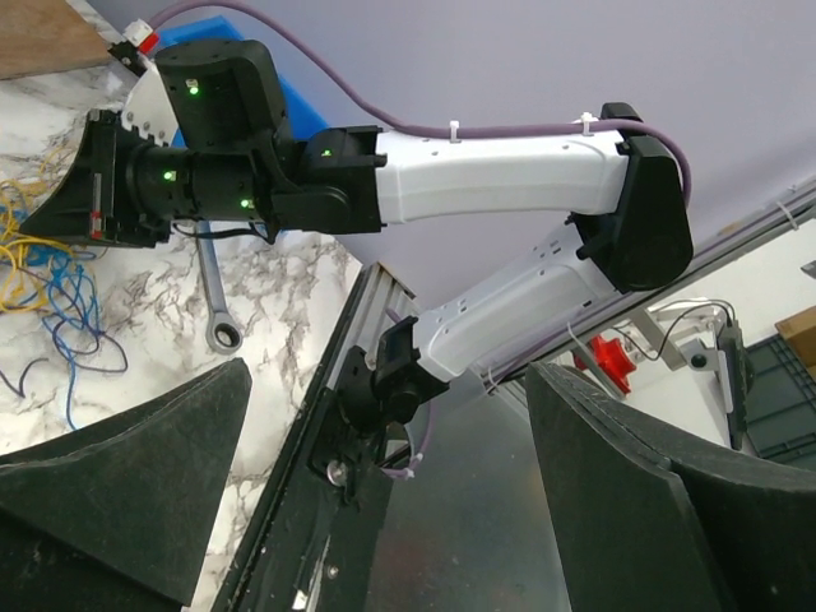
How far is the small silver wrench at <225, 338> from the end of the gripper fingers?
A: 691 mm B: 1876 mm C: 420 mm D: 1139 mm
C
